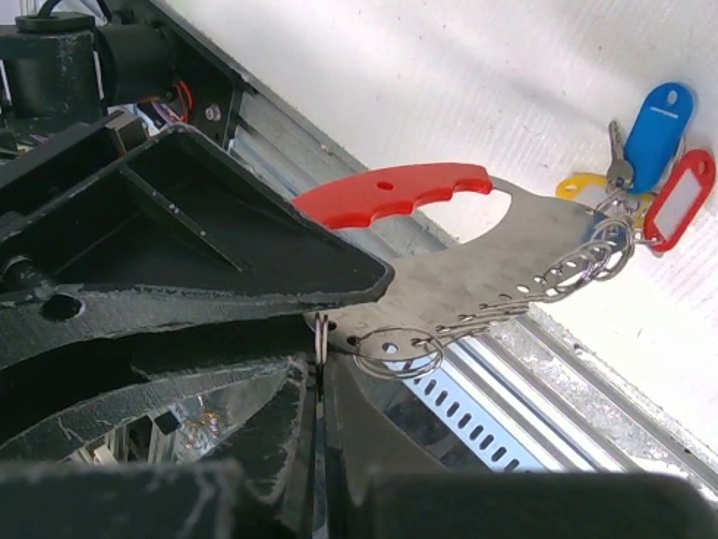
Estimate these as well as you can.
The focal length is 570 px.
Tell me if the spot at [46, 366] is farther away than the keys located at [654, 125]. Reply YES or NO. NO
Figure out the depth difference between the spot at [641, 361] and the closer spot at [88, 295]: 16.8 cm
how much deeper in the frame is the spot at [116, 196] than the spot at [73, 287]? 2.3 cm
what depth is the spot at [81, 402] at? 15.3 cm
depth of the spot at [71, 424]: 15.5 cm
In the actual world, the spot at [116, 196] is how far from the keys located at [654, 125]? 21.8 cm
